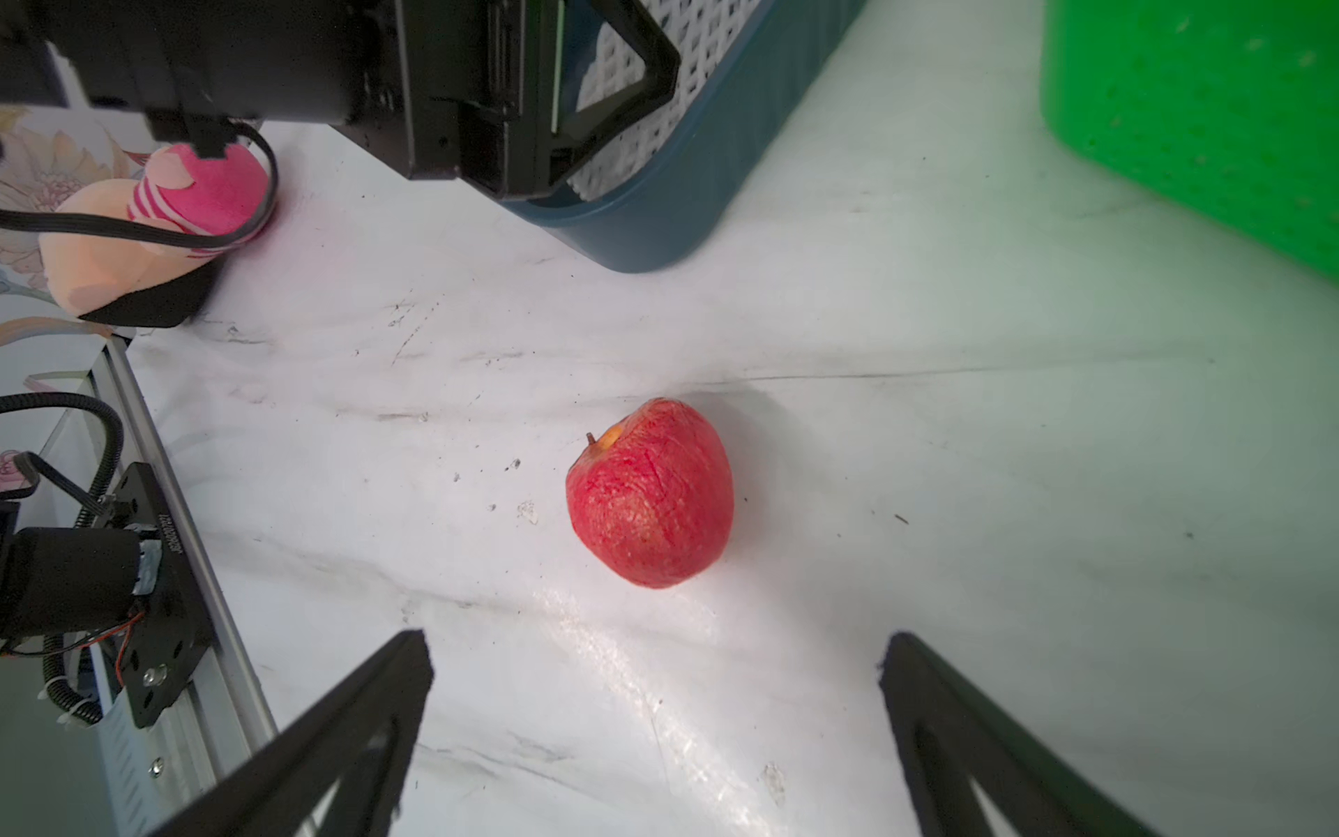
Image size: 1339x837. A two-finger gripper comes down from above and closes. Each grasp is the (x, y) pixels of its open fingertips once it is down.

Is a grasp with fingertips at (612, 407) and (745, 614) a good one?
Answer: Yes

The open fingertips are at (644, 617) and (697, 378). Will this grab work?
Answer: Yes

